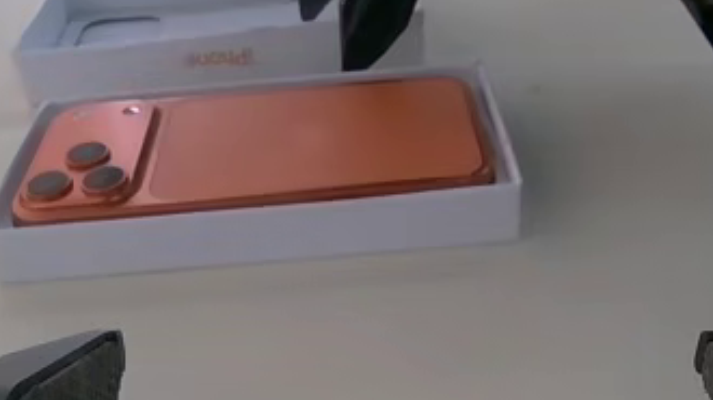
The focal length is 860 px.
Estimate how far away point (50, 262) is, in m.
0.28
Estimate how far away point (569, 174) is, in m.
0.31
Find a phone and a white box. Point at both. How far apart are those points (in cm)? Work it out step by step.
Phone: at (113, 161), depth ≈ 29.1 cm
White box: at (459, 215), depth ≈ 27.1 cm
Difference across the image ≈ 11.7 cm
Depth difference = 29.1 - 27.1 = 2.0 cm
Distance = sqrt(difference across the image^2 + depth difference^2) = sqrt(11.7^2 + 2.0^2) = 11.9 cm
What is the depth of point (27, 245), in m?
0.28
